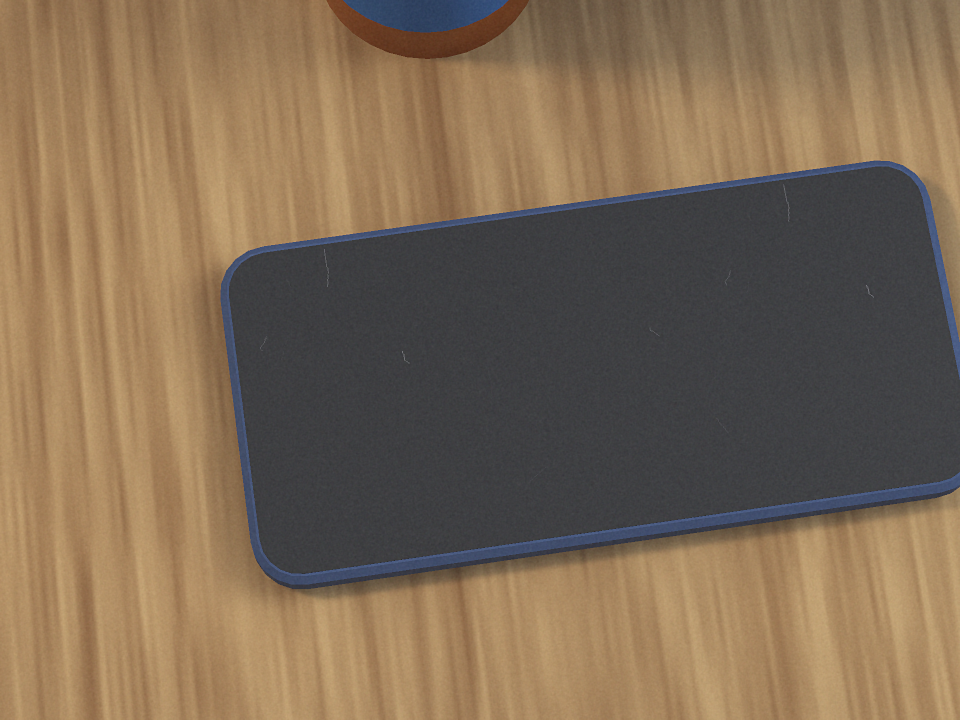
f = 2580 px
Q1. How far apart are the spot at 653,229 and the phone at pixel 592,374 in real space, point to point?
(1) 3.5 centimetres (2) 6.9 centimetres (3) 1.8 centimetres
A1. 1

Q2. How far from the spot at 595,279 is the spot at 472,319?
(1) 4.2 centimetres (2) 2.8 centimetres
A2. 2

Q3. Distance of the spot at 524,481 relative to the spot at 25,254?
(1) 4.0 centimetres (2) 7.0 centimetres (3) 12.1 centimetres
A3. 3

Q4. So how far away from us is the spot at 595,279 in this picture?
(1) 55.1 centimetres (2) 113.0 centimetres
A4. 1

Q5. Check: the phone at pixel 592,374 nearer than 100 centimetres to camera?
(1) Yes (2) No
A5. 1

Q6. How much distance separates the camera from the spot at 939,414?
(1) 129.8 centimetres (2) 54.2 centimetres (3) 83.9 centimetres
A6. 2

